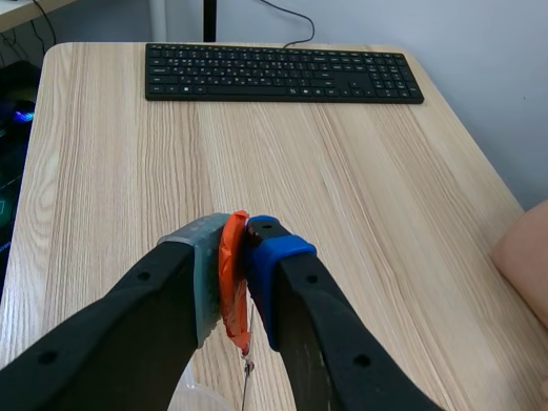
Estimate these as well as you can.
closer to camera (the spot at (138,185) vs the black keyboard at pixel (284,74)) - The spot at (138,185)
closer to camera (the spot at (160,11) vs the spot at (403,245)) - The spot at (403,245)
closer to camera (the spot at (480,410) vs the spot at (95,246)) - The spot at (480,410)
closer to camera (the spot at (235,120) vs the spot at (541,196)) - The spot at (235,120)
